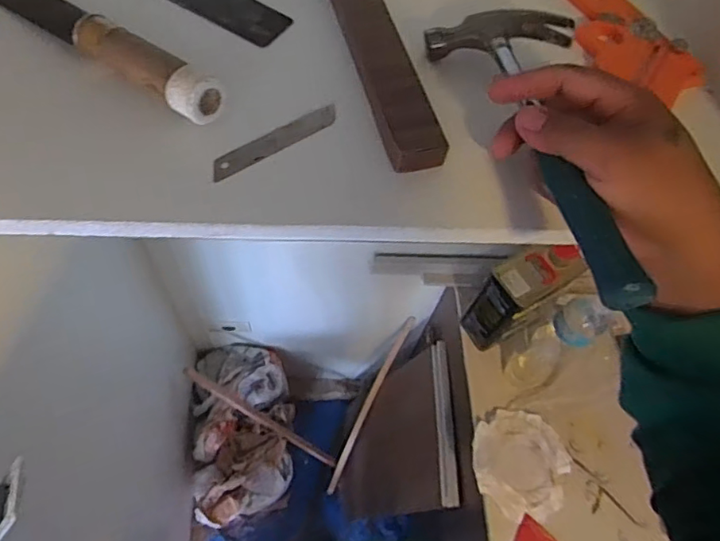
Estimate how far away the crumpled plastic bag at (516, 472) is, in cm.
97.8
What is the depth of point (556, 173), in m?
0.323
